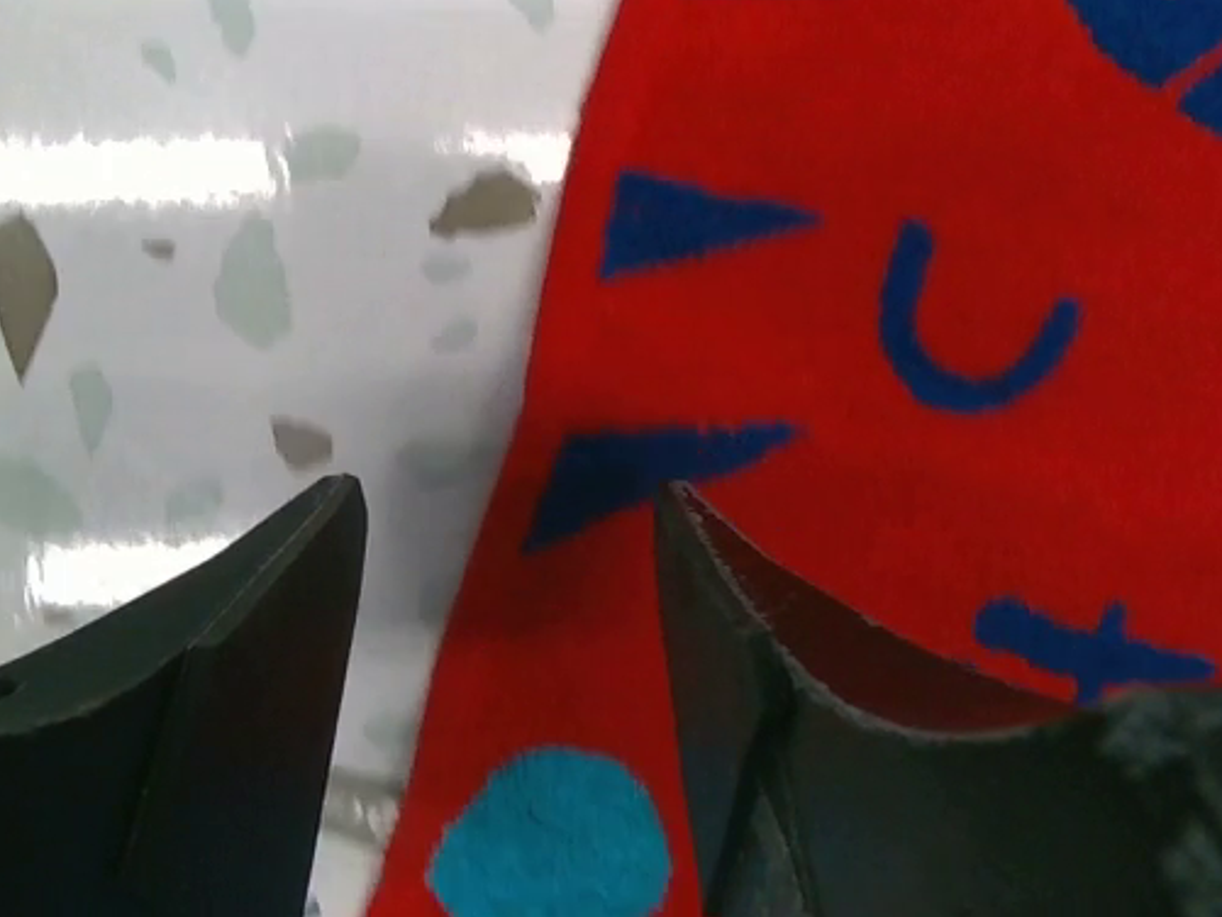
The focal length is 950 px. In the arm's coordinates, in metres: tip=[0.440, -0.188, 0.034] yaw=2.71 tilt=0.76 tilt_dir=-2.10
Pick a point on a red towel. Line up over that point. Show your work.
Red towel: at (940, 245)
Going straight down, the gripper lands at: (498, 471)
Gap right in the image ≈ 0.080 m
Gap up in the image ≈ 0.041 m
Image right, in the arm's axes = (cos(yaw), sin(yaw)) = (cos(2.71), sin(2.71)) = (-0.908, 0.418)
Image up, in the arm's axes = (-sin(yaw), cos(yaw)) = (-0.418, -0.908)
Move = gap right × image right + gap up × image up = 0.080 × (-0.908, 0.418) + 0.041 × (-0.418, -0.908) = (-0.090, -0.004) m
Goal = tip + move = (0.440, -0.188) + (-0.090, -0.004) = (0.350, -0.192) m
Distance to move = √((-0.090)² + (-0.004)²) = 0.090 m
Lined up before the move (within 0.02 m)? 0.090 ≥ 0.02, so no
